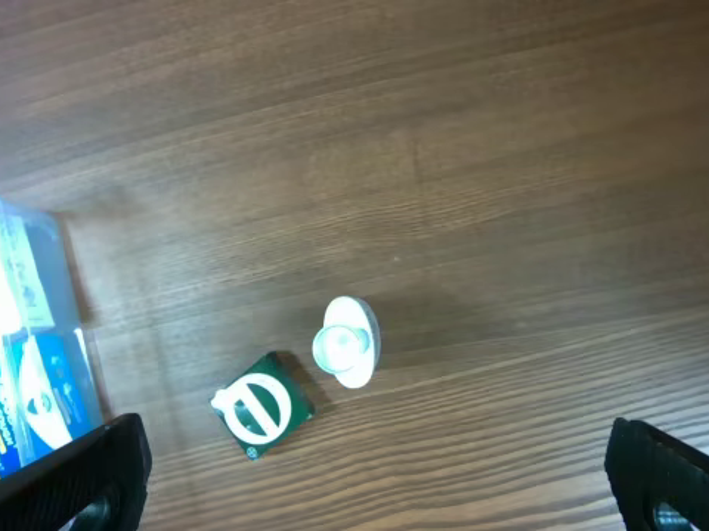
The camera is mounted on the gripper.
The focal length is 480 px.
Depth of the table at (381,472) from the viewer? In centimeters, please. The depth is 40.3 cm.
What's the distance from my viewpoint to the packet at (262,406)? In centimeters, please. The packet at (262,406) sits about 39.1 cm away.
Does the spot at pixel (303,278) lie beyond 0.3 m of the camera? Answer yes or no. Yes
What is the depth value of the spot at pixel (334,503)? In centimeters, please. Looks like 40.6 cm.
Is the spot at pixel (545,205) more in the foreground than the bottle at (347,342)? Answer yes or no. No
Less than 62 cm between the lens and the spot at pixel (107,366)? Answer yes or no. Yes
